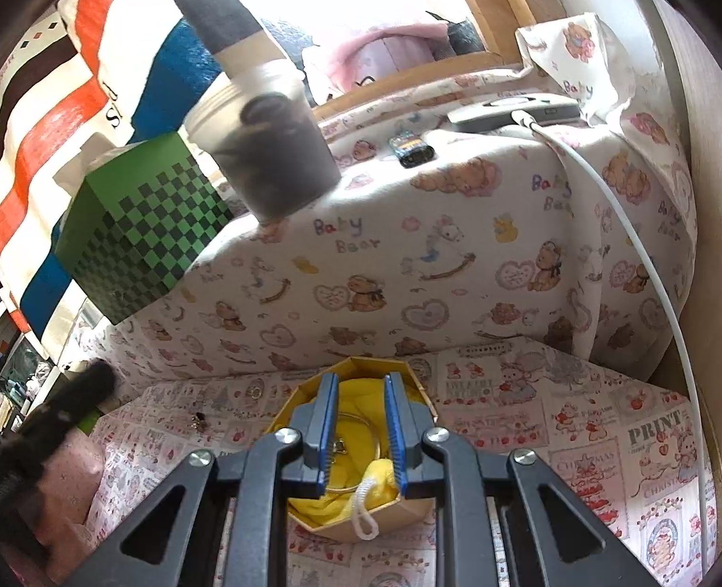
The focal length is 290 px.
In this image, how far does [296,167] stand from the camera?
17.9 cm

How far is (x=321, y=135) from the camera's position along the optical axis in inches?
7.33

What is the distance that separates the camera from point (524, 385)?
0.175m

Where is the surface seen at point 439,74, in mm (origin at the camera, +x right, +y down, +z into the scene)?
(77, -216, 215)

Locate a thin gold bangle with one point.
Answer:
[358,419]

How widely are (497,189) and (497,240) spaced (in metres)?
0.032

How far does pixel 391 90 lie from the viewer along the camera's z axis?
0.233m

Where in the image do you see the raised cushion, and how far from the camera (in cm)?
(457, 271), 17.5 cm

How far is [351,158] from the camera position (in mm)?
239

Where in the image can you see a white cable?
(645, 252)

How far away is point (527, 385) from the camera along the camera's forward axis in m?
0.173

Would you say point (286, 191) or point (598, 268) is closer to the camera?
point (598, 268)

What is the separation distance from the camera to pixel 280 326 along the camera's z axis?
0.242 metres

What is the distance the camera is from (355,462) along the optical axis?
0.165 metres

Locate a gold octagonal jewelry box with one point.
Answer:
(410, 511)

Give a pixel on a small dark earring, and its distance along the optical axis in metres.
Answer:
[199,419], 0.278 metres

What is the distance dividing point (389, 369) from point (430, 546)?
0.121 metres

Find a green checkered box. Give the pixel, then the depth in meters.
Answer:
(137, 238), 0.182 meters

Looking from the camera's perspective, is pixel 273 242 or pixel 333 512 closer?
pixel 333 512

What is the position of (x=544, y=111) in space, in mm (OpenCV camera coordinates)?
(116, -118, 128)

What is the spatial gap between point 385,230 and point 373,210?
0.044ft

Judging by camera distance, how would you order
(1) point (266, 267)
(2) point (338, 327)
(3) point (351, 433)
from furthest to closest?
(2) point (338, 327), (1) point (266, 267), (3) point (351, 433)

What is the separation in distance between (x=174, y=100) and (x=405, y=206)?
0.786 feet
